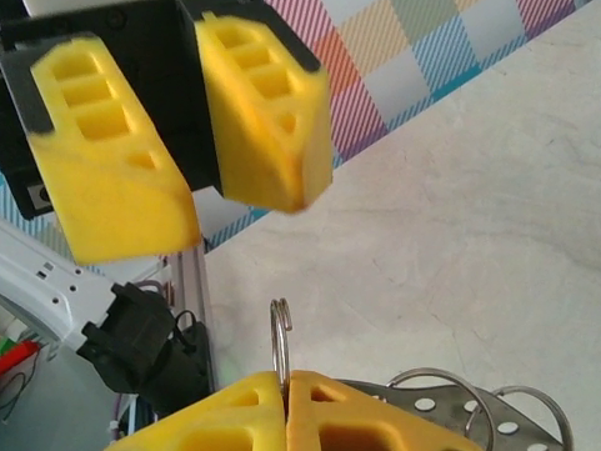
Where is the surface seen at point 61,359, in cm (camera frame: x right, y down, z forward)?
(-37.2, 20.9, 74.8)

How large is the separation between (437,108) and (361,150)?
0.142 meters

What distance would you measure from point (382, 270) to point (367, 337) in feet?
0.286

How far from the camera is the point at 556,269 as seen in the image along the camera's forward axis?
42.7 centimetres

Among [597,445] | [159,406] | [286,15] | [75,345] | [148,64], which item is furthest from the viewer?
[286,15]

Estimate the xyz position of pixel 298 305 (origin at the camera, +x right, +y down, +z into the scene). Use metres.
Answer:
(-0.003, 0.091, 0.564)

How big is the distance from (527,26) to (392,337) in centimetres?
59.5

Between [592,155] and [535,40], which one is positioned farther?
[535,40]

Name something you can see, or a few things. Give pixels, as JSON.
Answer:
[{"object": "keyring", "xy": [566, 442]}]

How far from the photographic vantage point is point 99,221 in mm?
105

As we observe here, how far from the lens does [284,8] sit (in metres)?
0.676

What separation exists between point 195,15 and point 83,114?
52mm

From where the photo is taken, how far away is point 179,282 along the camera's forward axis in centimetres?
72.4

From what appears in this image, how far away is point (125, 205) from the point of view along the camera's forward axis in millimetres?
101

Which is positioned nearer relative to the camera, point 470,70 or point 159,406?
point 159,406

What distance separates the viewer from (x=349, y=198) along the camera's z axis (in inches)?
26.40

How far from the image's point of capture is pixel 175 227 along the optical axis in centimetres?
10.1

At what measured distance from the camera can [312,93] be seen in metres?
0.122
